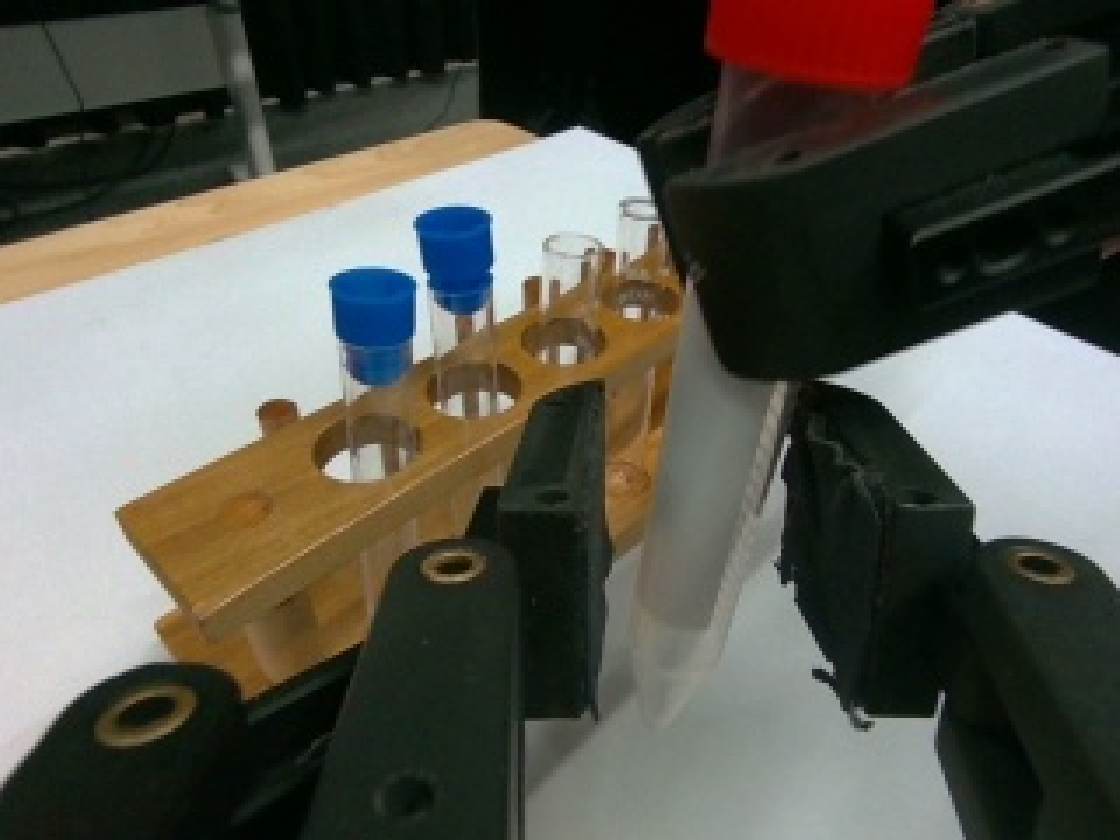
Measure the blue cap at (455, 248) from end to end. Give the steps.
True size ≈ 1.6 cm
Edges: (450, 209), (460, 279)
Apparent size = √((460 - 450)² + (279 - 209)²) = 71 px
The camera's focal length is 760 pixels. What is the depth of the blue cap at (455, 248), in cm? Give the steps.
Depth = focal length · true size / apparent size = 760 · 1.6 / 71 = 17.1 cm
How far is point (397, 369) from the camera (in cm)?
15.4
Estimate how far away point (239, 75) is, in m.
1.508
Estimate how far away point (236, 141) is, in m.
1.905
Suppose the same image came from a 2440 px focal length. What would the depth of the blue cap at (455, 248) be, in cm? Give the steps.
Depth = focal length · true size / apparent size = 2440 · 1.6 / 71 = 55.0 cm
